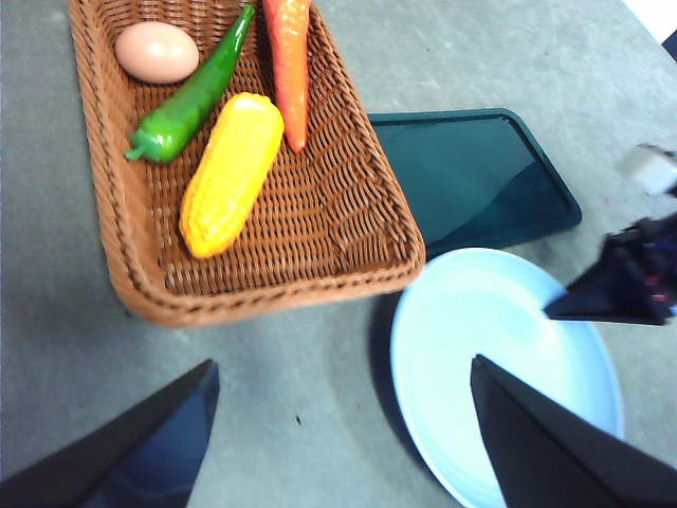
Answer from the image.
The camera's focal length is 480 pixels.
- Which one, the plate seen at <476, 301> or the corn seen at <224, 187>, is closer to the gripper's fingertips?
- the corn
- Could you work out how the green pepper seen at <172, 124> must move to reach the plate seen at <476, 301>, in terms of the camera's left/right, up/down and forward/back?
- 22.9 centimeters to the right, then 12.9 centimeters down, then 8.4 centimeters forward
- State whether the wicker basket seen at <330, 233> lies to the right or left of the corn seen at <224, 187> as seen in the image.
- right
